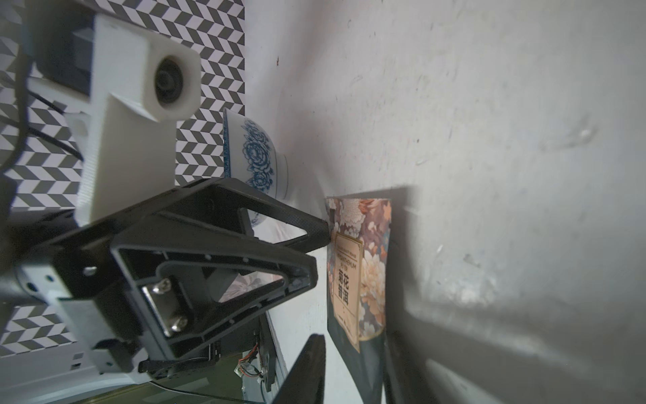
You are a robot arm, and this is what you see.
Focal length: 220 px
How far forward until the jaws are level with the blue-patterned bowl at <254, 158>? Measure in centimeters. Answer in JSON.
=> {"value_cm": 12.7}
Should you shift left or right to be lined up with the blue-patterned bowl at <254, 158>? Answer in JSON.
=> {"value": "left"}
